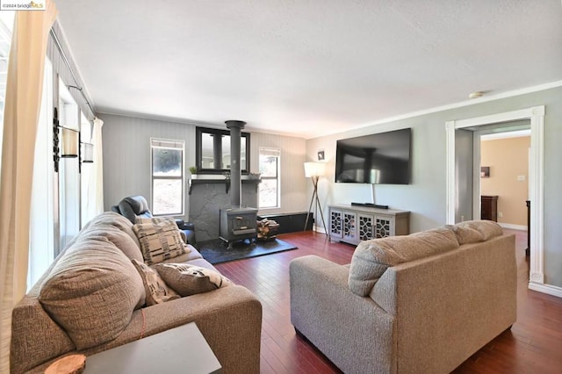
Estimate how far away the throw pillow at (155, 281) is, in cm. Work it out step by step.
Edges: (135, 259), (150, 305)
Physical span ~ 27.9 cm
Apparent span = sqrt((150 - 135)**2 + (305 - 259)**2) = 48 px
Focal length ~ 260 px
Distance = focal length * physical span / apparent span = 260 * 27.9 / 48 = 151.1 cm
